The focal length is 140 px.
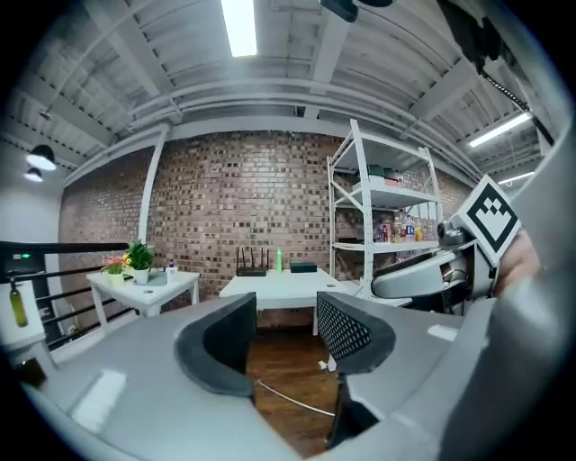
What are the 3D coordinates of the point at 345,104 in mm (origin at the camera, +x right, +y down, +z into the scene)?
(637, -1344, 1129)

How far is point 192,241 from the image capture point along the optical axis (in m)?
1.219

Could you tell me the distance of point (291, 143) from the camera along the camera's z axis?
4.604 ft

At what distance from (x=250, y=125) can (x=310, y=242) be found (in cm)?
151.6

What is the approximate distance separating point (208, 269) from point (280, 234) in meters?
0.813

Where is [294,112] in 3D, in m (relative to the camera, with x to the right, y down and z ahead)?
(0.094, -1.476, 1.443)

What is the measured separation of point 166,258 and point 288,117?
7.168 feet

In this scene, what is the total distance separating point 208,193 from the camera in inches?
50.26

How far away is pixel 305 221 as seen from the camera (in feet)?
4.443

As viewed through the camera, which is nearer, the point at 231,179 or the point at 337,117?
the point at 231,179

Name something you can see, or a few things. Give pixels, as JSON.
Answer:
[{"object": "thin pale rod", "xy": [292, 401]}]

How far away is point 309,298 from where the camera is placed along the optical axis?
0.734m

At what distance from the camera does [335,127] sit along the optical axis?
4.835 ft

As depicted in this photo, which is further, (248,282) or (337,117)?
(337,117)

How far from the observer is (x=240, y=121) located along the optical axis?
1351 mm

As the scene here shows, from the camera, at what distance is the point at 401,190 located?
80.9cm

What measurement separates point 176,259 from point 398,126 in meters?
3.235

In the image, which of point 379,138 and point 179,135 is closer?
point 379,138
